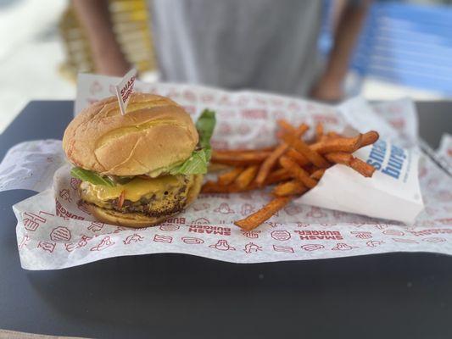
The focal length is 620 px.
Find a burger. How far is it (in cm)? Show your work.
Pixel: (137, 158)
Opposite edges: (73, 168), (210, 151)
Span in pixels = √((210 − 73)² + (168 − 151)²) = 138 px
Physical span ≈ 10.8 cm
Depth = focal length × physical span / span in pixels = 620 × 10.8 / 138 = 48.5 cm
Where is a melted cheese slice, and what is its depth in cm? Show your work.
Pixel: (131, 188)
Opposite edges: (82, 194), (182, 182)
Span in pixels = √((182 − 82)² + (194 − 182)²) = 101 px
Physical span ≈ 7.9 cm
Depth = focal length × physical span / span in pixels = 620 × 7.9 / 101 = 48.5 cm
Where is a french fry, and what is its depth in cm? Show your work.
Pixel: (249, 187)
Opposite edges: (201, 191), (290, 175)
Span in pixels = √((290 − 201)² + (191 − 175)²) = 90 px
Physical span ≈ 8.0 cm
Depth = focal length × physical span / span in pixels = 620 × 8.0 / 90 = 55.1 cm
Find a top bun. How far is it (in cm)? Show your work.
Pixel: (131, 136)
Opposite edges: (63, 142), (195, 129)
Span in pixels = √((195 − 63)² + (142 − 129)²) = 133 px
Physical span ≈ 10.2 cm
Depth = focal length × physical span / span in pixels = 620 × 10.2 / 133 = 47.5 cm
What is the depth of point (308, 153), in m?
0.535
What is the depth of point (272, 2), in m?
0.690
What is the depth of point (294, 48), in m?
0.746
